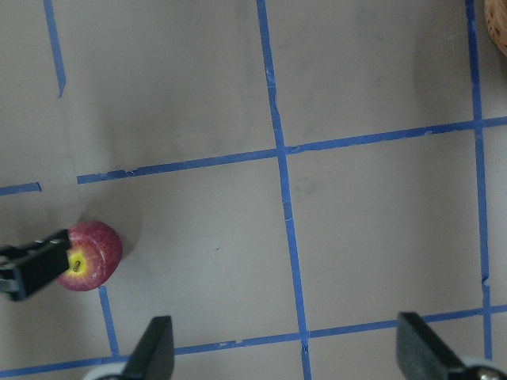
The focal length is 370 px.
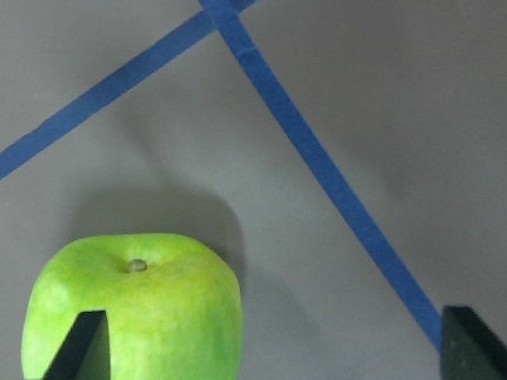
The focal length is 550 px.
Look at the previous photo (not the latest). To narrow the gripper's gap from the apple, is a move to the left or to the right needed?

Left

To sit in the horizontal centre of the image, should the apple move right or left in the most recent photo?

Right

